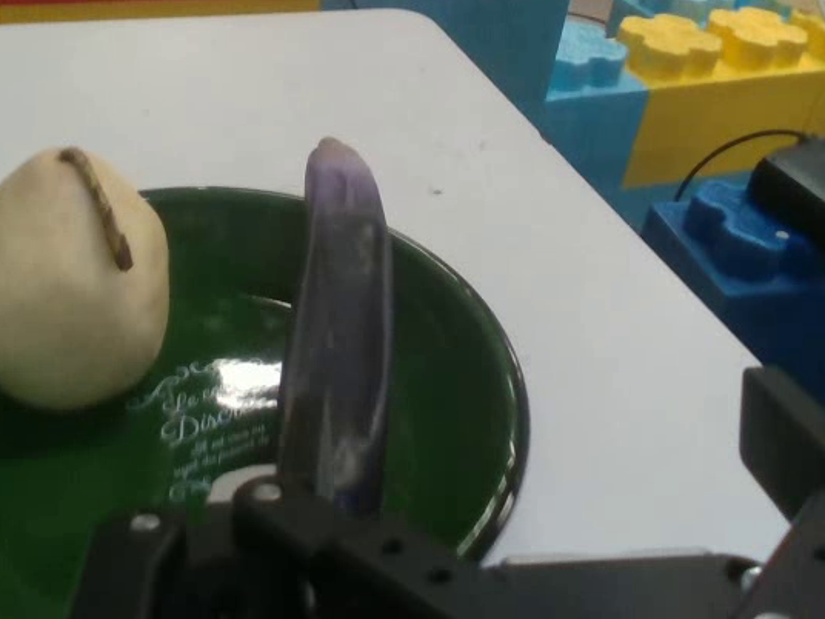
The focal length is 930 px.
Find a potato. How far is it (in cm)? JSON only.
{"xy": [65, 282], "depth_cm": 29.4}
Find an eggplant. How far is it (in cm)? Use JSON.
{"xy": [344, 327], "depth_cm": 31.5}
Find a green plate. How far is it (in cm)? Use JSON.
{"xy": [480, 356], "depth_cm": 34.4}
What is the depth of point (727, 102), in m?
1.25
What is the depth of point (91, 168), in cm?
30.0
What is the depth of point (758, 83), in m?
1.25
